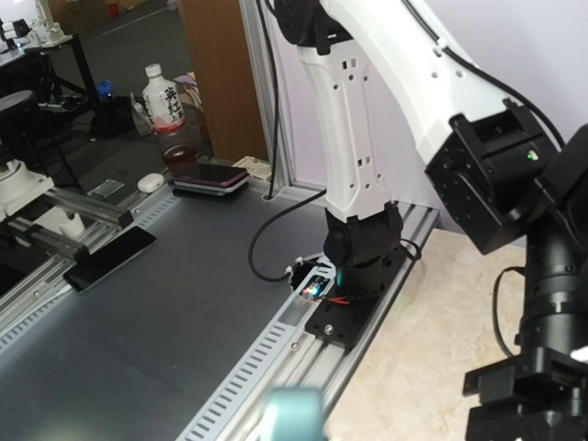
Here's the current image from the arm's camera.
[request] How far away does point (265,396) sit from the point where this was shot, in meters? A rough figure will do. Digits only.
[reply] 0.52
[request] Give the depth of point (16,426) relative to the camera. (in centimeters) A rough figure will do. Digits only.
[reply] 52
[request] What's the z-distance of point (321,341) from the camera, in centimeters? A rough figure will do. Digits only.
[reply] 58
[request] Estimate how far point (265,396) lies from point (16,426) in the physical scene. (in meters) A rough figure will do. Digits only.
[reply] 0.33
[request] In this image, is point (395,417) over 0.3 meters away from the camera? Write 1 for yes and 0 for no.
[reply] 1
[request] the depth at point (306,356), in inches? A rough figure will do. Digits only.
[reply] 22
